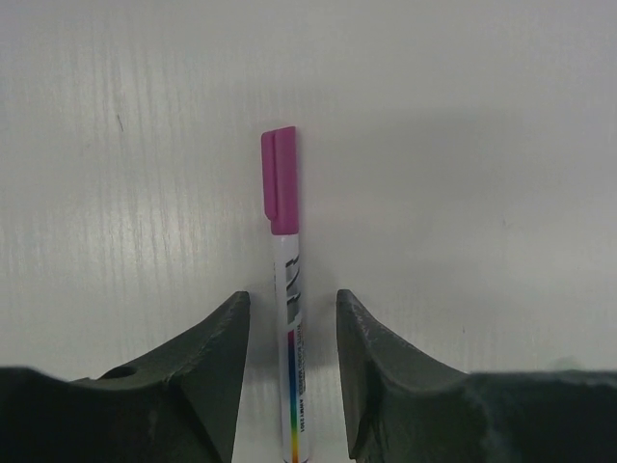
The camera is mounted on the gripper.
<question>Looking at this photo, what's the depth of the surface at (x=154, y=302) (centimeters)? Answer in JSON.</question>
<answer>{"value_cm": 14.7}</answer>
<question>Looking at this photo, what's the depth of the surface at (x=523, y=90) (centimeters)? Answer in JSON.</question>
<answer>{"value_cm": 15.6}</answer>
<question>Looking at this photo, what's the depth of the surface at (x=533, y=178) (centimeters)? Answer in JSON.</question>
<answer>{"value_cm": 16.0}</answer>
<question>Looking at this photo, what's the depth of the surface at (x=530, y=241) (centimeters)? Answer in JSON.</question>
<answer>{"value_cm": 16.2}</answer>
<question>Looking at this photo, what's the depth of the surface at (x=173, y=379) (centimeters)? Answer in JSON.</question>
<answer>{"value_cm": 6.5}</answer>
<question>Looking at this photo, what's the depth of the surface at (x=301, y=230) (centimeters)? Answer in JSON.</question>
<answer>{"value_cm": 15.1}</answer>
